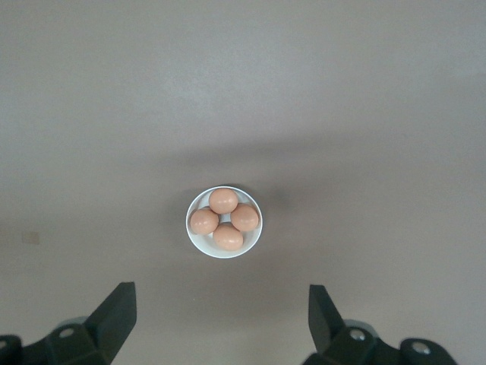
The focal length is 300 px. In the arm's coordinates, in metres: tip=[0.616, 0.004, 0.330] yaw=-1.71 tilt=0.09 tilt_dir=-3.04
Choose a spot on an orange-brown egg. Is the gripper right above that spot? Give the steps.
Orange-brown egg: at (223, 199)
Where the gripper would land: (232, 179)
Gap right in the image ≈ -0.013 m
Gap up in the image ≈ -0.023 m
Image right, in the arm's axes = (cos(yaw), sin(yaw)) = (cos(-1.71), sin(-1.71)) = (-0.139, -0.990)
Image up, in the arm's axes = (-sin(yaw), cos(yaw)) = (0.990, -0.139)
Move = gap right × image right + gap up × image up = -0.013 × (-0.139, -0.990) + (-0.023) × (0.990, -0.139) = (-0.021, 0.016) m
Goal = tip + move = (0.616, 0.004) + (-0.021, 0.016) = (0.595, 0.020) m
Distance to move = √((-0.021)² + 0.016²) = 0.026 m
Lined up (within 0.02 m)? 0.026 ≥ 0.02, so no
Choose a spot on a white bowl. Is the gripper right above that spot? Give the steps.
White bowl: at (205, 242)
Where the gripper would land: (232, 179)
Gap right in the image ≈ -0.045 m
Gap up in the image ≈ -0.097 m
Image right, in the arm's axes = (cos(yaw), sin(yaw)) = (cos(-1.71), sin(-1.71)) = (-0.139, -0.990)
Image up, in the arm's axes = (-sin(yaw), cos(yaw)) = (0.990, -0.139)
Move = gap right × image right + gap up × image up = -0.045 × (-0.139, -0.990) + (-0.097) × (0.990, -0.139) = (-0.090, 0.058) m
Goal = tip + move = (0.616, 0.004) + (-0.090, 0.058) = (0.526, 0.062) m
Distance to move = √((-0.090)² + 0.058²) = 0.107 m
Lined up (within 0.02 m)? 0.107 ≥ 0.02, so no
